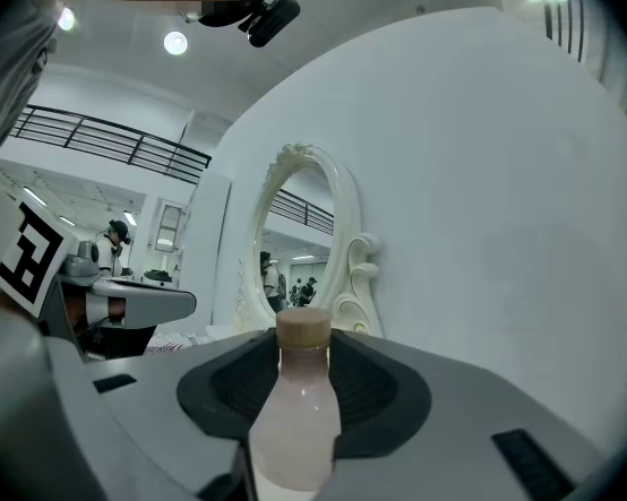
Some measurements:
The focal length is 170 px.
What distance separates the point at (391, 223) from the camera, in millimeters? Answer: 357 millimeters.
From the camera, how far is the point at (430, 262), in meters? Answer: 0.289 meters.
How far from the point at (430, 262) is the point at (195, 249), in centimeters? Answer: 129.4 centimeters.
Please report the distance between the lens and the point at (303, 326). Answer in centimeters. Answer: 9.5 centimeters.
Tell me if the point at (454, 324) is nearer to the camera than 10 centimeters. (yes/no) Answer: No.
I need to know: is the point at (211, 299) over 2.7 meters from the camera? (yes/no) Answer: No.
